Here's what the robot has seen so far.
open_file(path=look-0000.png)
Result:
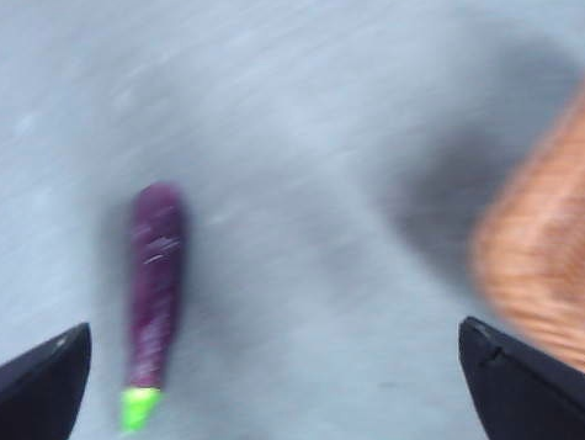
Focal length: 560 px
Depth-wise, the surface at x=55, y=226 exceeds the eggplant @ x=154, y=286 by 59 mm.
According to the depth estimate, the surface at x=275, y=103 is 466 mm from the camera.
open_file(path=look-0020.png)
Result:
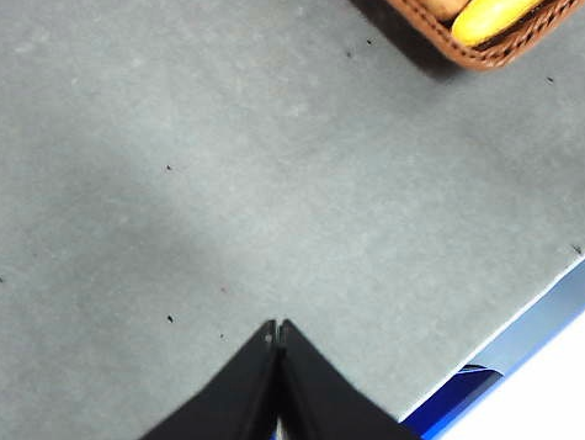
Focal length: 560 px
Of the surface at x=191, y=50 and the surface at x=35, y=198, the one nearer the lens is the surface at x=35, y=198.
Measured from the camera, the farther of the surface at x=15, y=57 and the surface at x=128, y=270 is the surface at x=15, y=57.
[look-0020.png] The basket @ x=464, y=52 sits 441 mm from the camera.
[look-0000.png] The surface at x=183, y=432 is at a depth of 377 mm.
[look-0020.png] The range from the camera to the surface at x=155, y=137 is 454 mm.
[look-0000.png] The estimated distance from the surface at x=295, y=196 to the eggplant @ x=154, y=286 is 129 mm.
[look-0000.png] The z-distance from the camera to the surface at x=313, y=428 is 374 mm.
